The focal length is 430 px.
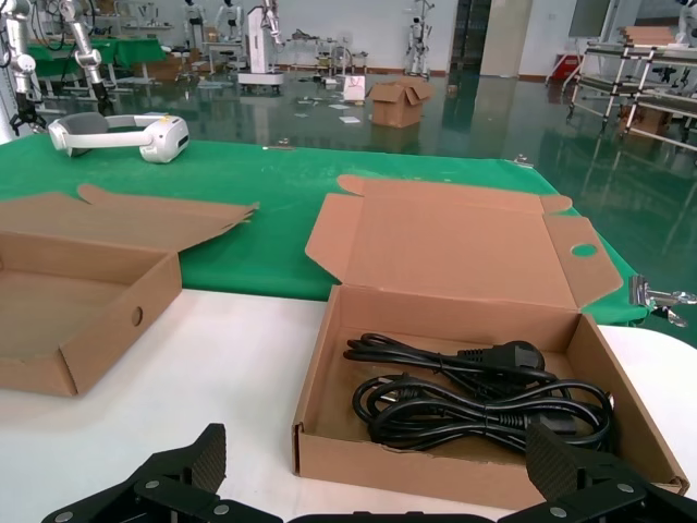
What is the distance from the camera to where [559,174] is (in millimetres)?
3296

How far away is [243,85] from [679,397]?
600.6 cm

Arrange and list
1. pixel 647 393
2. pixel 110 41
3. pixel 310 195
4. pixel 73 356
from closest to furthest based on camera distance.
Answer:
1. pixel 73 356
2. pixel 647 393
3. pixel 310 195
4. pixel 110 41

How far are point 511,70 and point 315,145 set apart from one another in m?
3.929

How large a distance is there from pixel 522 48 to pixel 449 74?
1.060 meters

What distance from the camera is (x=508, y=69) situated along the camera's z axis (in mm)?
5999

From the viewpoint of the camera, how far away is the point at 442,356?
37.2 cm

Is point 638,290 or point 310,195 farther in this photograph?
point 310,195

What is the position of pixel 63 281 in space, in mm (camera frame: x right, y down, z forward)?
(-339, 22, 499)

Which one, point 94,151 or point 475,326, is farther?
point 94,151

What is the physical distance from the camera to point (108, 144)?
80.3cm

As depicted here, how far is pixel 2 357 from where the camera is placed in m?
0.326

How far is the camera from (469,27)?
235.38 inches

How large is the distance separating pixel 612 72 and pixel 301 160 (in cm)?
501.3

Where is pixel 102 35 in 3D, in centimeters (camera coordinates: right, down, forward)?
(-324.7, -299.1, 553.1)

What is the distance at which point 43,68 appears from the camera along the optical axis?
456.0 centimetres

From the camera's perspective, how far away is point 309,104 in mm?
4962

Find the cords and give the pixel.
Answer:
[512,357]
